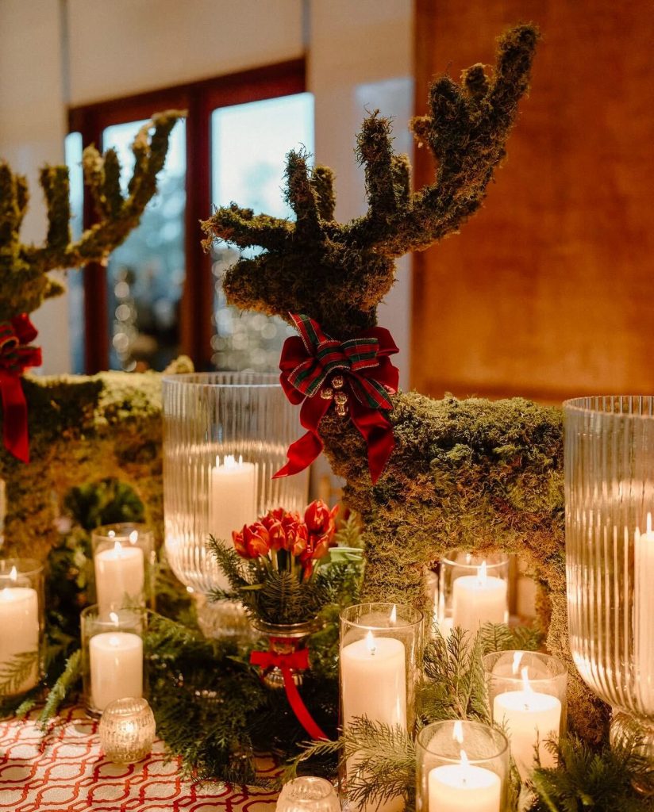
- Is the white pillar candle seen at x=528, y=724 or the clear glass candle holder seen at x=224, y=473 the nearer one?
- the white pillar candle
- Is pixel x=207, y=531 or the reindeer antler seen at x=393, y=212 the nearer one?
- the reindeer antler seen at x=393, y=212
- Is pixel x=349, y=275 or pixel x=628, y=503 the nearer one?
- pixel x=628, y=503
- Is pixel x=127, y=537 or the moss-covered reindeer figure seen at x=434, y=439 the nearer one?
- the moss-covered reindeer figure seen at x=434, y=439
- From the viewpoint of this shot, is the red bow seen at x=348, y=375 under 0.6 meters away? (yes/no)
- no
